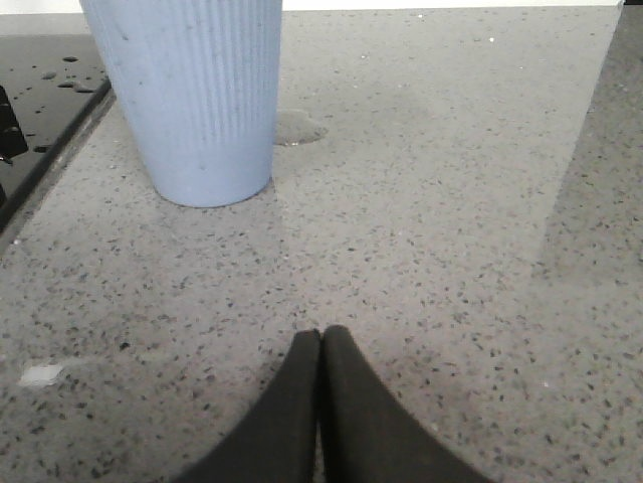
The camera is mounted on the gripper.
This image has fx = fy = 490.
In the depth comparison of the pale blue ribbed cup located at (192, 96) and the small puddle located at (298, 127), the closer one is the pale blue ribbed cup.
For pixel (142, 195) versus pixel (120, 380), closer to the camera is pixel (120, 380).
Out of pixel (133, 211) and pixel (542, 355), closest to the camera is pixel (542, 355).
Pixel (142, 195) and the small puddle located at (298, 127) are 10.3cm apart.
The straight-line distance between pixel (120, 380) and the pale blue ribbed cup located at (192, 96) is 10.3cm.
